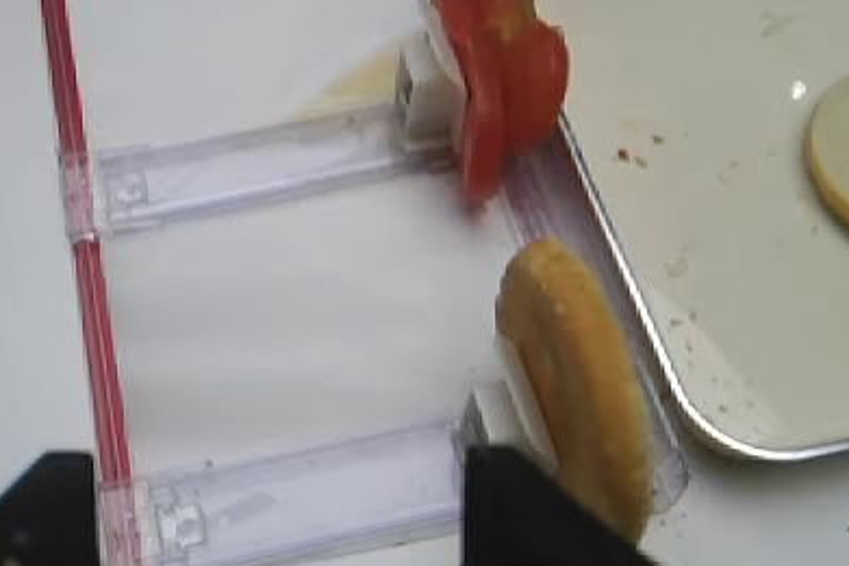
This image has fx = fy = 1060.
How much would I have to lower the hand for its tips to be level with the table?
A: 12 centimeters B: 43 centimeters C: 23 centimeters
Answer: C
